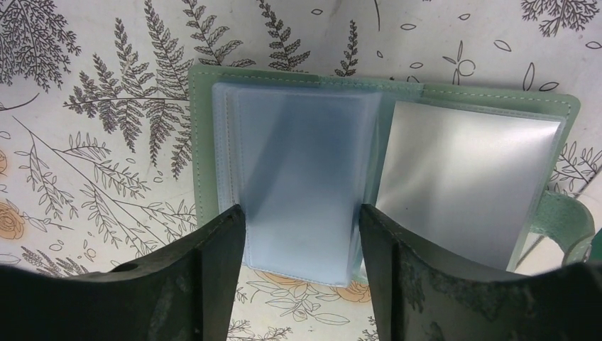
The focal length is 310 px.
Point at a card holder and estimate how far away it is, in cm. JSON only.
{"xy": [293, 133], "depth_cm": 12.7}
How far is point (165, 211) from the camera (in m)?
0.168
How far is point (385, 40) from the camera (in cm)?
12.5
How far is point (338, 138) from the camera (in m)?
0.125
